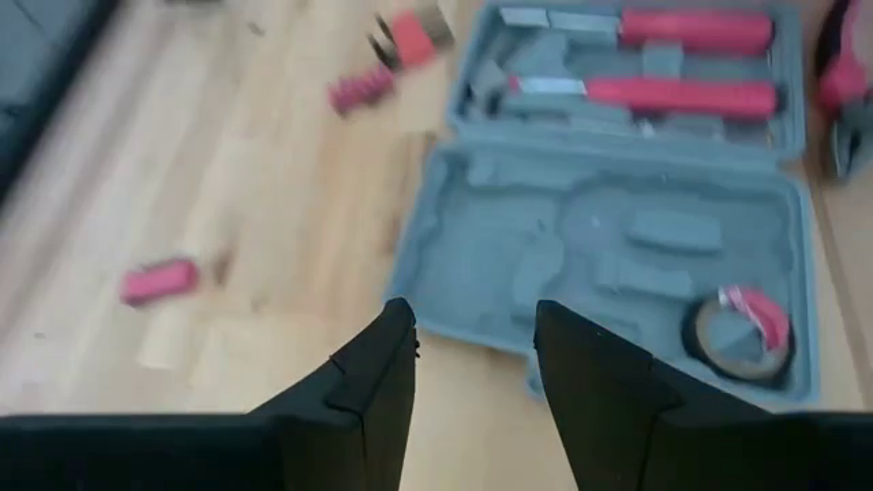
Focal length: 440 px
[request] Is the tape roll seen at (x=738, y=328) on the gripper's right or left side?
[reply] Right
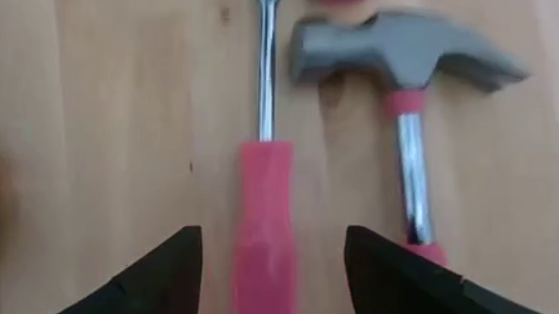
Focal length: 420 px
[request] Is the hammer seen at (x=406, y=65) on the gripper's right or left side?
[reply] Right
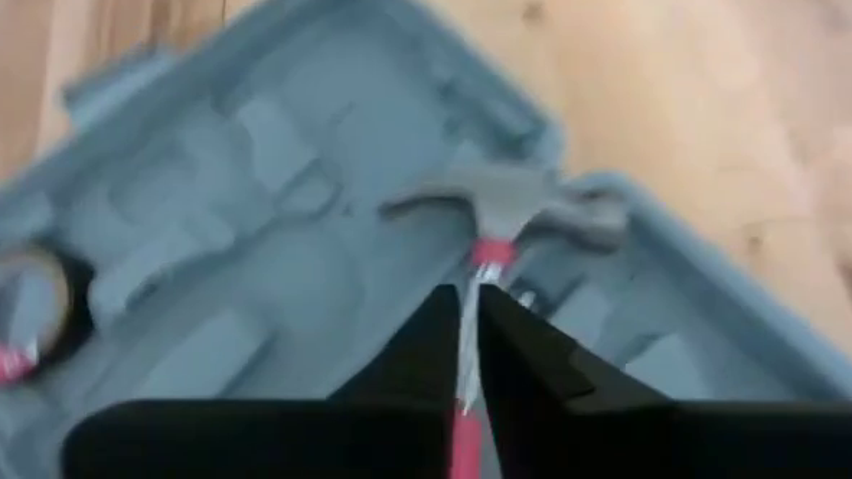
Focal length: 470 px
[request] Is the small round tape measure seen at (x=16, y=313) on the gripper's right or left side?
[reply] Left
